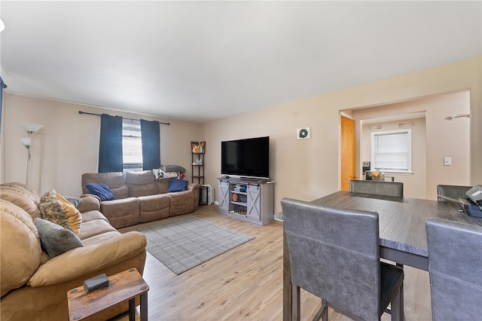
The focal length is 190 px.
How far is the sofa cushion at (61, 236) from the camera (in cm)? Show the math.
Edges: (36, 217), (52, 258)
Actual size ≈ 31.5 cm
Apparent size = √((52 - 36)² + (258 - 217)²) = 44 px
Distance from the camera = focal length × actual size / apparent size = 190 × 31.5 / 44 = 136.0 cm
